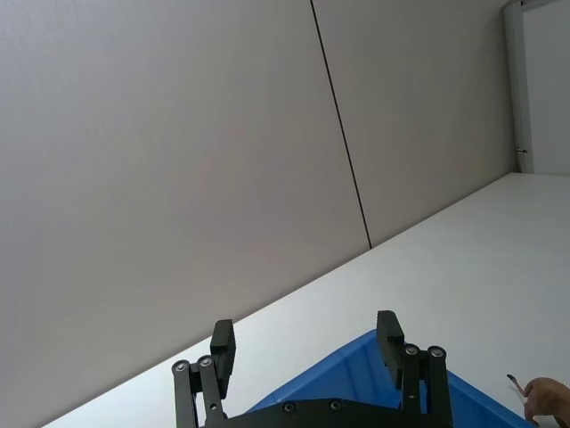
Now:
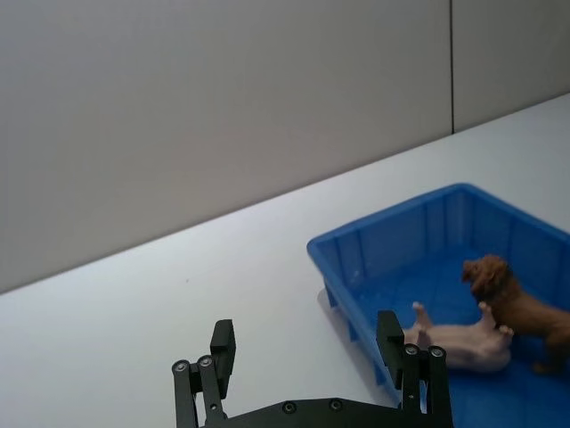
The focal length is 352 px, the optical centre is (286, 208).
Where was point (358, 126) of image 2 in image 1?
[278, 254]
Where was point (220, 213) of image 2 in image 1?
[137, 372]
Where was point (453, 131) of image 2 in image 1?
[371, 246]
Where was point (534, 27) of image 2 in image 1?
[419, 149]
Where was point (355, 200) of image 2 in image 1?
[283, 339]
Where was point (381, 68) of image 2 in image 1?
[292, 198]
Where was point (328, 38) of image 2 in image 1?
[236, 179]
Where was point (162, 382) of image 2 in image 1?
out of view
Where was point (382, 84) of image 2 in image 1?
[296, 212]
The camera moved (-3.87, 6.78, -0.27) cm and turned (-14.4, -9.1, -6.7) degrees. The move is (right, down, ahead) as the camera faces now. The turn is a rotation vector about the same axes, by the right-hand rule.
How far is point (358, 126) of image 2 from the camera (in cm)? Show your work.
Match in image 1: (278, 254)
Lens distortion: small
Corrected for the turn = (278, 254) rotated by (14.4, 9.1, 6.7) degrees = (334, 167)
Parallax in y = 167 - 126 = 41 px
Pixels from centre = 167 - 208 = -41 px
Depth = (focal length * move down - pixels from centre * move ahead) / parallax = (352 * 6.78 - (-41) * (-0.27)) / 41 = (2386.56 - 11.07) / 41 = 2375.49 / 41 = 57.9 cm
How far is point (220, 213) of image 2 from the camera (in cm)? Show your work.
Match in image 1: (137, 372)
Lens distortion: small
Corrected for the turn = (137, 372) rotated by (14.4, 9.1, 6.7) degrees = (196, 256)
Parallax in y = 256 - 213 = 43 px
Pixels from centre = 256 - 208 = 48 px
Depth = (focal length * move down - pixels from centre * move ahead) / parallax = (352 * 6.78 - 48 * (-0.27)) / 43 = (2386.56 - (-12.96)) / 43 = 2399.52 / 43 = 55.8 cm
